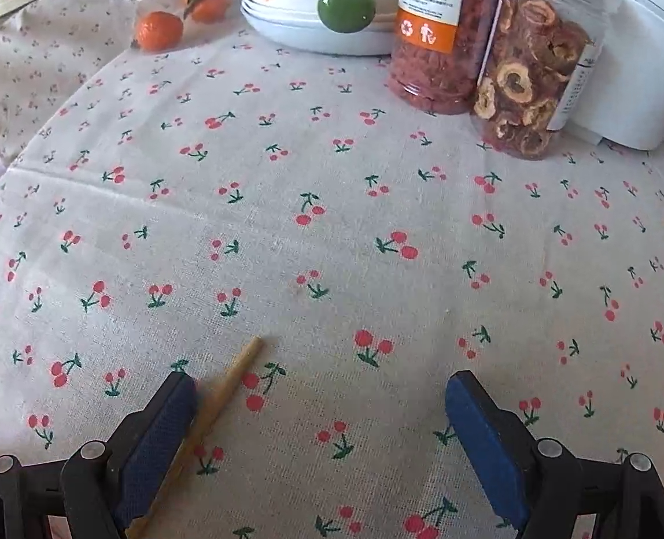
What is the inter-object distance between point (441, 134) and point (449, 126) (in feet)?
0.039

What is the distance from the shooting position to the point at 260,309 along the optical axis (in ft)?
0.421

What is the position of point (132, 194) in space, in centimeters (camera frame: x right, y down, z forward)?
(-10.0, -3.8, 15.6)

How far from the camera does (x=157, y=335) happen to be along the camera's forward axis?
121 mm

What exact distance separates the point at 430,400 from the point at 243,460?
0.215 ft

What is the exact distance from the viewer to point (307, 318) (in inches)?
5.00

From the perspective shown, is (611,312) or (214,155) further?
(214,155)

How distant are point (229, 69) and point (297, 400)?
0.730 ft

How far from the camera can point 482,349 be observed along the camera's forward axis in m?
0.122

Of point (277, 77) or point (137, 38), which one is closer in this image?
point (277, 77)

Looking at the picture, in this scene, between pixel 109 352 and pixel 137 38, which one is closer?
pixel 109 352

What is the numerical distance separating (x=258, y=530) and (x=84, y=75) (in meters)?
0.545

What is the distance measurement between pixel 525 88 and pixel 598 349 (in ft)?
0.425

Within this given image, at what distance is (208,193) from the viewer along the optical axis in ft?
0.512

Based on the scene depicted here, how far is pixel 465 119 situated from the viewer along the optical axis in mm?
194

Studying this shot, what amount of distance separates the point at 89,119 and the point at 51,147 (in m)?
0.034

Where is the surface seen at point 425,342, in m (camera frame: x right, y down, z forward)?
(0.034, 0.026, 0.123)

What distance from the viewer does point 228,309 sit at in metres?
0.128

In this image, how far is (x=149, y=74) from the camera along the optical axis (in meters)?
0.221

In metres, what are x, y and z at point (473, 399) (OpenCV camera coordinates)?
(0.038, 0.034, 0.084)

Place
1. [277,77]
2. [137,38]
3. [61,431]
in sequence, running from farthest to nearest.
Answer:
[137,38], [277,77], [61,431]

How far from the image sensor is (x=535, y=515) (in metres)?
0.043

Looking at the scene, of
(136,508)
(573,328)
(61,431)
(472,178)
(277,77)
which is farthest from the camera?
(277,77)
